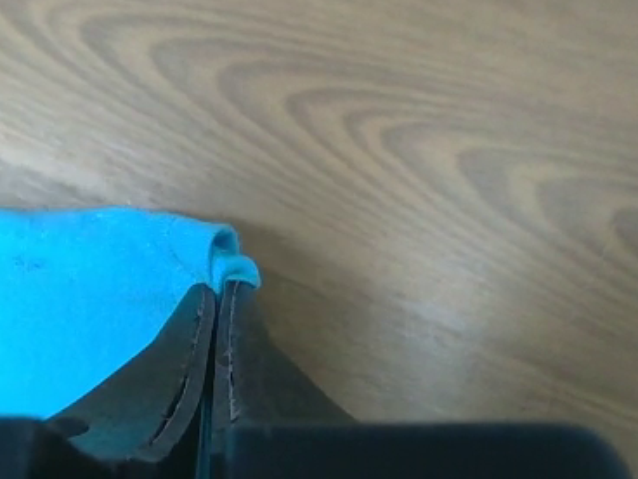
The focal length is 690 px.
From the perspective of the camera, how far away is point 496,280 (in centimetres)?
18.6

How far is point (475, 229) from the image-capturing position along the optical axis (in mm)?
186

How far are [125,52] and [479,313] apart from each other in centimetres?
12.0

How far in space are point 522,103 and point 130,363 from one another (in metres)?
0.13

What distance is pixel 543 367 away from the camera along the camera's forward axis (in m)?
0.19

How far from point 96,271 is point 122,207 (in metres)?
0.02

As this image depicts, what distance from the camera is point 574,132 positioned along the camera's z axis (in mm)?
185

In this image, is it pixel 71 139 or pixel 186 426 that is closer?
pixel 186 426

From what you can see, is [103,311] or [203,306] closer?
[203,306]

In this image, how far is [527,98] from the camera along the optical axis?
18.5 centimetres

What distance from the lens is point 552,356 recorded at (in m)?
0.19

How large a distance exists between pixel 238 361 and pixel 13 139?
12.7cm

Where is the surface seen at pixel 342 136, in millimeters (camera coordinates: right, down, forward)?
(6, -28, 186)

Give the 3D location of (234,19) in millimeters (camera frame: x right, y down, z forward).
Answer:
(-23, -61, 186)

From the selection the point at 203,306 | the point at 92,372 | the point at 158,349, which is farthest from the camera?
the point at 92,372

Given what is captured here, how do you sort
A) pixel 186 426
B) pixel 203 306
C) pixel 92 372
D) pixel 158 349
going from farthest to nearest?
pixel 92 372
pixel 203 306
pixel 158 349
pixel 186 426

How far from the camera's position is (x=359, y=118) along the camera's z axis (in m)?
0.19

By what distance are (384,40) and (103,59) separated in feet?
0.26

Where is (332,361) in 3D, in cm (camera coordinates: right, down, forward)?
(0.3, 3.3, 18.7)

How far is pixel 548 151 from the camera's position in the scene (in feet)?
0.61

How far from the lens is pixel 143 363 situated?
0.10 m

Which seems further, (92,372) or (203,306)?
(92,372)

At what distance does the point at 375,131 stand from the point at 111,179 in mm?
74
